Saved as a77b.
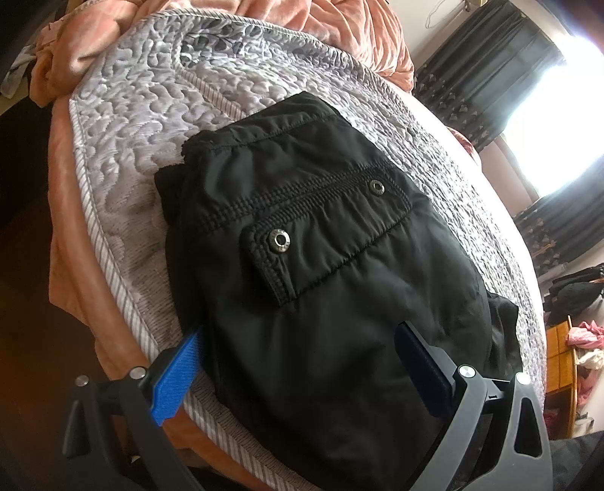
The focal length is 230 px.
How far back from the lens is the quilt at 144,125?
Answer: Approximately 141 millimetres
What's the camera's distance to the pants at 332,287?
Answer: Approximately 115 millimetres
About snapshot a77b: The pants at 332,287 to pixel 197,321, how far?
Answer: Approximately 69 millimetres
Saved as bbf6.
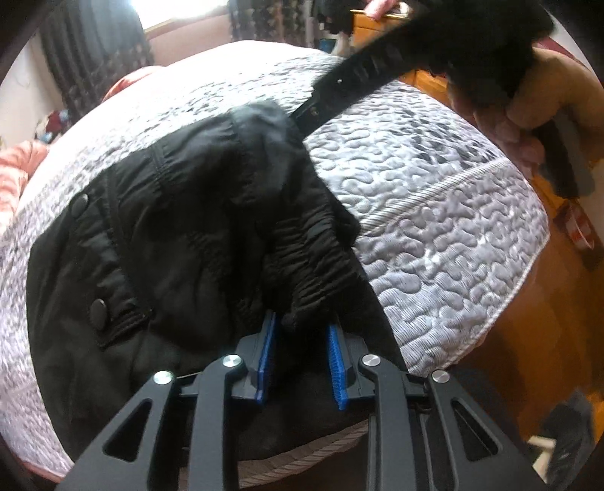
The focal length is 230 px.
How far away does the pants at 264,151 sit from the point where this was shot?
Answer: Approximately 124 millimetres
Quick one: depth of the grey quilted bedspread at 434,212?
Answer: Approximately 215 millimetres
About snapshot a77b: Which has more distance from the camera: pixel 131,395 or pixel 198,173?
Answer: Pixel 198,173
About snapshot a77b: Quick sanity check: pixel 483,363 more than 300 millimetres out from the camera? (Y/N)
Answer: N
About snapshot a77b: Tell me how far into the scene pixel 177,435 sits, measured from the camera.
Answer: Approximately 82 millimetres
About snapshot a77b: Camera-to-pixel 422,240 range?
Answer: Approximately 148 millimetres
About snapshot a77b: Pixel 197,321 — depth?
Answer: Approximately 100 millimetres
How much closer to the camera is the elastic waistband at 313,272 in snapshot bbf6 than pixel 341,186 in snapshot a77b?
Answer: 32 millimetres
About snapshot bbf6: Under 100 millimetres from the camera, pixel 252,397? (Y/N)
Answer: Y
